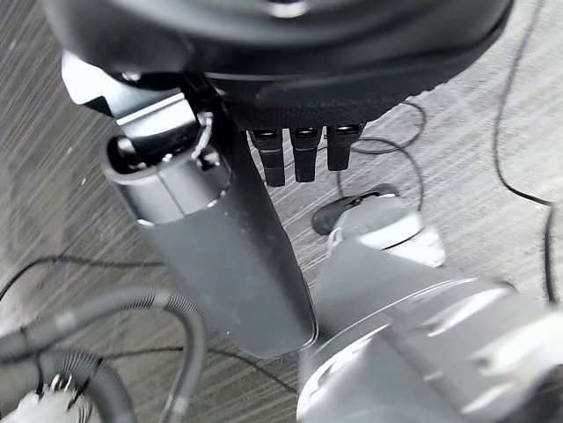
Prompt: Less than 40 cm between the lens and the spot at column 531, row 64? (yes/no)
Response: No.

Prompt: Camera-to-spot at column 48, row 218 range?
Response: I'd estimate 91.5 cm.

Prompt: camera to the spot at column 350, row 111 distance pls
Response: It's roughly 6.7 cm from the lens.

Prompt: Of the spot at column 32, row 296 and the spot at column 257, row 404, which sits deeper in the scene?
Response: The spot at column 32, row 296 is farther.

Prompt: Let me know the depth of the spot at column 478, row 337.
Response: I'd say 14.9 cm.

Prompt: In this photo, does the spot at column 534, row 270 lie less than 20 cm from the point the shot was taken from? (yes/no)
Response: No.

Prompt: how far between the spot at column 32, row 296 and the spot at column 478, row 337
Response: approx 131.8 cm

